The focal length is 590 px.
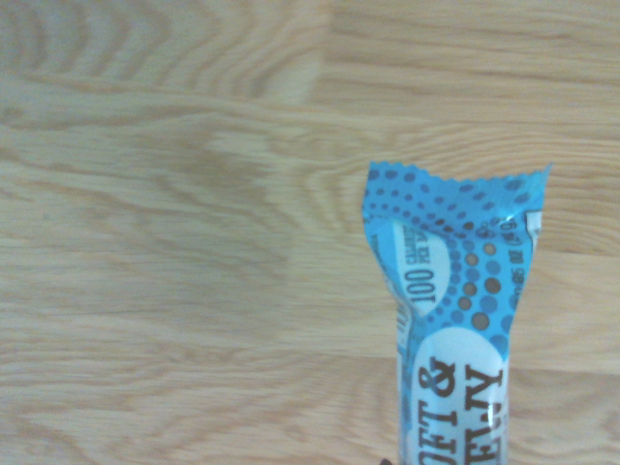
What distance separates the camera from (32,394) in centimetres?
23.2

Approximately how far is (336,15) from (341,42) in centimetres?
1.1

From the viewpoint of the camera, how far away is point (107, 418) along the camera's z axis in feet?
0.771

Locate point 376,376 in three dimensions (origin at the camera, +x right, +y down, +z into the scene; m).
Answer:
(0.028, 0.060, 0.246)

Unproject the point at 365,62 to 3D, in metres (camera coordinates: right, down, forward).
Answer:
(0.024, -0.073, 0.251)

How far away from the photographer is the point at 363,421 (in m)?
0.245

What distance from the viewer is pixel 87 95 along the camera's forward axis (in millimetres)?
239

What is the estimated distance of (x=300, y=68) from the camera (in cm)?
24.8

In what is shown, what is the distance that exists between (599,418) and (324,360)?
0.122 m

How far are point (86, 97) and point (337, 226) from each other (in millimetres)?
114

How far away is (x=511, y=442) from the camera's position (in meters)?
0.250

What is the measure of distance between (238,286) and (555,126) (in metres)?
0.153

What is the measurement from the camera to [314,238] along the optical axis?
0.245 m

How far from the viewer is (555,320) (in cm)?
25.4

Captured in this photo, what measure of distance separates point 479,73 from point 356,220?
84 mm

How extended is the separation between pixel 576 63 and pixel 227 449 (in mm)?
222

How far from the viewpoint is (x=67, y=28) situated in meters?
0.239

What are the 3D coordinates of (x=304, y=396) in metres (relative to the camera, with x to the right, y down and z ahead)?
(-0.002, 0.067, 0.243)
